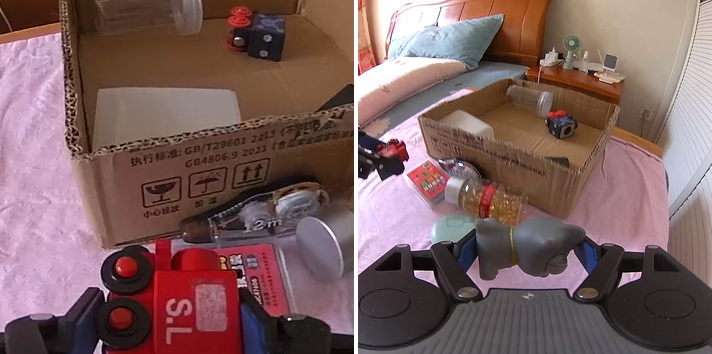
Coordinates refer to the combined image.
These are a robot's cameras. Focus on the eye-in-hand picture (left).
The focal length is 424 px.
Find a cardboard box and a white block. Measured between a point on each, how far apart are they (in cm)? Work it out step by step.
Cardboard box: pixel (287, 169), depth ≈ 22.2 cm
White block: pixel (167, 116), depth ≈ 23.2 cm
Gap across the image ≈ 7.1 cm
Depth gap = 23.2 − 22.2 = 1.0 cm
Distance = √(gap across the image² + depth gap²) = √(7.1² + 1.0²) = 7.2 cm
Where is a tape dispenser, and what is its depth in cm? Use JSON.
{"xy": [264, 207], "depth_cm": 22.9}
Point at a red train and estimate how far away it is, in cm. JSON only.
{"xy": [174, 318], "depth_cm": 12.1}
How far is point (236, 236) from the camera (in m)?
0.238
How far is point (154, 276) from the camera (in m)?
0.131
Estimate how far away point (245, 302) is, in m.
0.122
